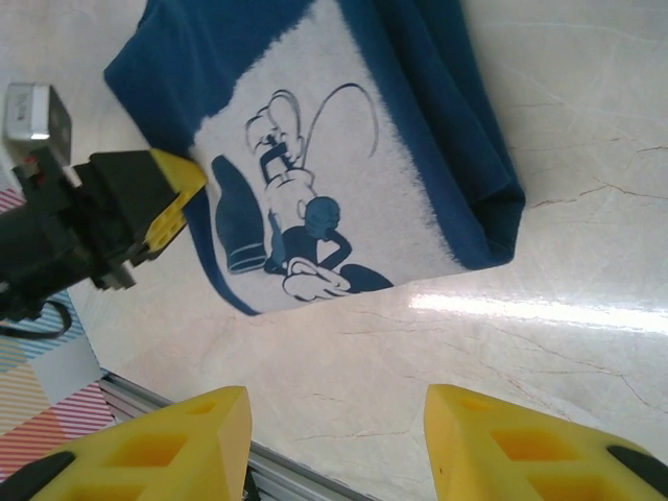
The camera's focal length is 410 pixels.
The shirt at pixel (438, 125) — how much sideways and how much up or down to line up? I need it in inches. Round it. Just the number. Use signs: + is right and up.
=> (+2, +2)
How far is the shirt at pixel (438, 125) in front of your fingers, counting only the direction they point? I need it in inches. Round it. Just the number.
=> 5
